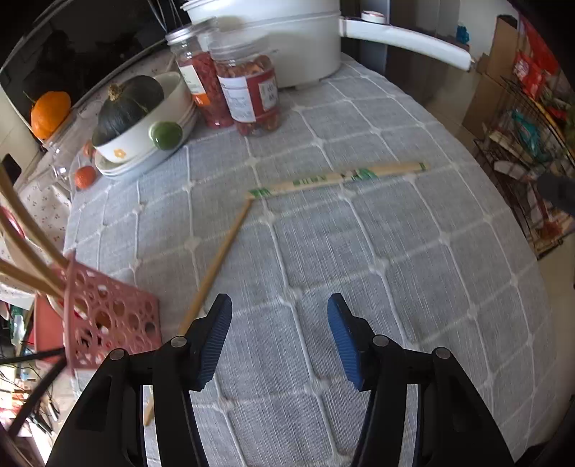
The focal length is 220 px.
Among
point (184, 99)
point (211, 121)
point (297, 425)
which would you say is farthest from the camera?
point (211, 121)

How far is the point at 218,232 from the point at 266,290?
69 millimetres

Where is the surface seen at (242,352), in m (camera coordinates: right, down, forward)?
(-0.029, 0.082, 0.149)

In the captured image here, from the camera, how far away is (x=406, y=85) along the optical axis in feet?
1.433

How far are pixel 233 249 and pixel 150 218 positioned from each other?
111mm

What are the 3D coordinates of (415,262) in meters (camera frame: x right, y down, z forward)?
(0.109, 0.017, 0.156)

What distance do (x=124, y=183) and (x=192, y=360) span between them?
0.280m

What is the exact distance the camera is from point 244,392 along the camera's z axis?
0.136 m

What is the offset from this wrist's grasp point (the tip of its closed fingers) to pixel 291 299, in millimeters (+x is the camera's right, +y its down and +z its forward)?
(8, 8, 30)

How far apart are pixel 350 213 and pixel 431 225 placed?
7.8cm

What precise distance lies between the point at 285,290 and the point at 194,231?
0.103 metres

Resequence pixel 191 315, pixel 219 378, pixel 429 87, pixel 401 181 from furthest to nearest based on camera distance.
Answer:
pixel 429 87 → pixel 401 181 → pixel 191 315 → pixel 219 378

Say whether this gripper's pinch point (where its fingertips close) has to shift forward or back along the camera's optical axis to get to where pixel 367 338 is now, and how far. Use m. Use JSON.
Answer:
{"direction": "back", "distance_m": 0.052}

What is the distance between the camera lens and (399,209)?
0.176 meters

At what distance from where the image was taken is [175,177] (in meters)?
0.228

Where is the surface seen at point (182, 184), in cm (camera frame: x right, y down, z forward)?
(-10.9, -6.5, 22.2)

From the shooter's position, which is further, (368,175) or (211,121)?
(211,121)

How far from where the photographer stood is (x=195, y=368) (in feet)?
0.218

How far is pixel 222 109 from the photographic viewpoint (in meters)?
0.223

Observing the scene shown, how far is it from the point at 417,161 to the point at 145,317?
0.302 m

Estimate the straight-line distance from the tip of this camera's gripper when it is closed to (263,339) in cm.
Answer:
4.4

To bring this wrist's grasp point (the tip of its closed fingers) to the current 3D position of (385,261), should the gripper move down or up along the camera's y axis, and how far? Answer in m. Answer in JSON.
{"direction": "up", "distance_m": 0.020}

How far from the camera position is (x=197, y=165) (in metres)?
0.230

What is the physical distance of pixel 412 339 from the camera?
132 mm

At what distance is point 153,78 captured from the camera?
20.7 centimetres

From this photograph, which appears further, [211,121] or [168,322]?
[211,121]

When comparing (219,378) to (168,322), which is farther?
(168,322)
